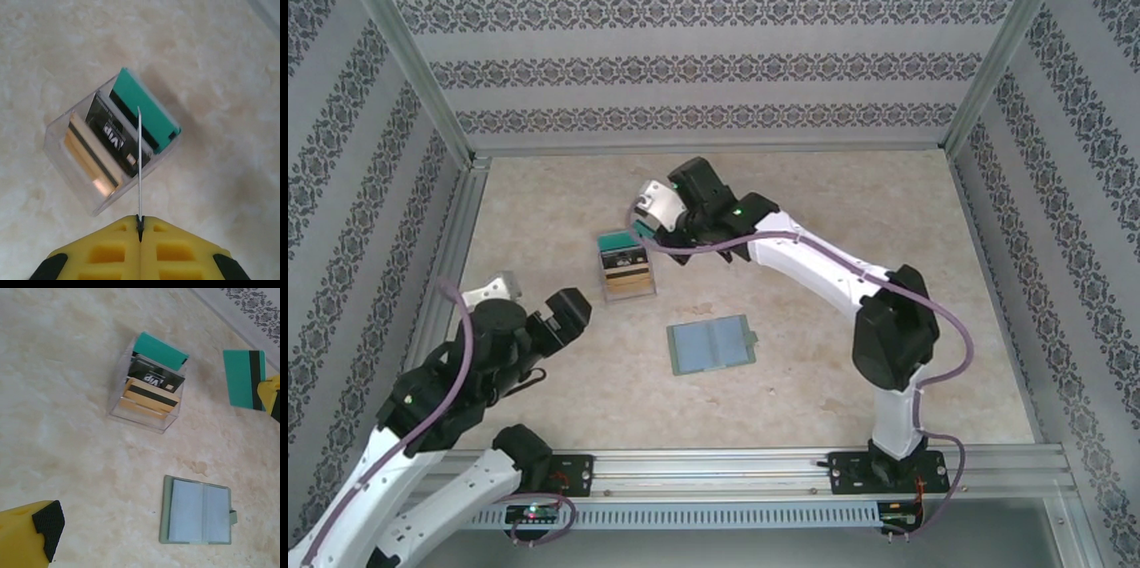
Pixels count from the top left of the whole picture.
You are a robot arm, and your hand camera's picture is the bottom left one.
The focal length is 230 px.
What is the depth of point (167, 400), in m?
0.372
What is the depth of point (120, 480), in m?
0.340
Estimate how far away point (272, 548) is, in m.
0.500
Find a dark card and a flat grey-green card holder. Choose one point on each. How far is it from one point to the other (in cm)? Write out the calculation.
Dark card: pixel (155, 380), depth ≈ 37.3 cm
Flat grey-green card holder: pixel (195, 511), depth ≈ 39.6 cm
Gap in the image plane ≈ 23.0 cm
Depth gap = 39.6 − 37.3 = 2.3 cm
Distance = √(gap in the image plane² + depth gap²) = √(23.0² + 2.3²) = 23.1 cm
